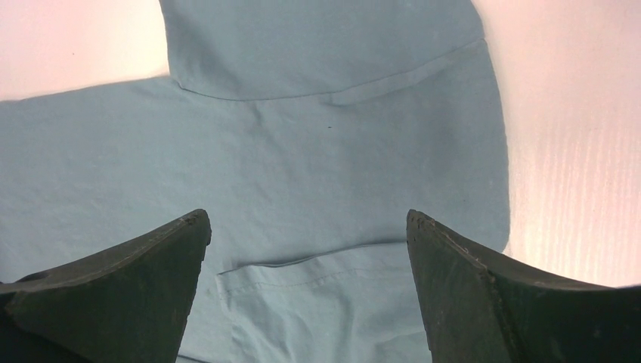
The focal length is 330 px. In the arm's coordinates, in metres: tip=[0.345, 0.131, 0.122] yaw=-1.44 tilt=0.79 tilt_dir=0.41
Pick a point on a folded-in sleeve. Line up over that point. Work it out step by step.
Folded-in sleeve: pixel (317, 302)
Going straight down, the gripper lands at: (348, 186)
Error right in the image ~ -0.027 m
Error up in the image ~ -0.099 m
Image right, in the arm's axes = (cos(yaw), sin(yaw)) = (cos(-1.44), sin(-1.44)) = (0.130, -0.991)
Image up, in the arm's axes = (-sin(yaw), cos(yaw)) = (0.991, 0.130)
Move = error right * image right + error up * image up = -0.027 * (0.130, -0.991) + (-0.099) * (0.991, 0.130) = (-0.102, 0.014) m
New position = tip + move = (0.345, 0.131) + (-0.102, 0.014) = (0.243, 0.145) m
Length of the move = sqrt((-0.102)**2 + 0.014**2) = 0.103 m
Lined up before moving (within 0.02 m)? 0.103 >= 0.02, so no
